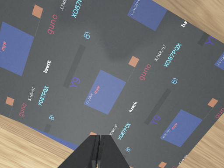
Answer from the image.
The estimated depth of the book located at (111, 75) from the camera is 14 centimetres.
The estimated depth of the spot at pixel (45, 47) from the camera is 13 centimetres.
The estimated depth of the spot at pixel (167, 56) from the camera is 13 centimetres.
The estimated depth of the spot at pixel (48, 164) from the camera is 19 centimetres.
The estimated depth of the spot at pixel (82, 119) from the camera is 16 centimetres.
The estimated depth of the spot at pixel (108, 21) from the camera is 12 centimetres.
